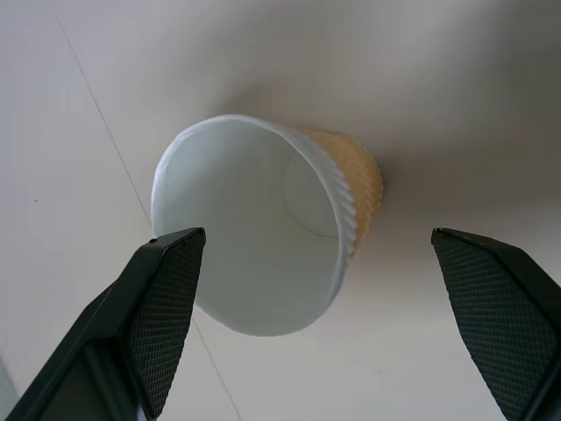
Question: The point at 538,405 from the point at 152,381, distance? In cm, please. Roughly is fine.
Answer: 7 cm

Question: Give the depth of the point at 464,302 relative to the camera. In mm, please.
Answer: 88 mm

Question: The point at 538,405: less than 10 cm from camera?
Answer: yes

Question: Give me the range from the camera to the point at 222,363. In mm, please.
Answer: 292 mm

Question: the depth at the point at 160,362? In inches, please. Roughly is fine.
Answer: 3 in

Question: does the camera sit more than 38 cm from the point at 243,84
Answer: no

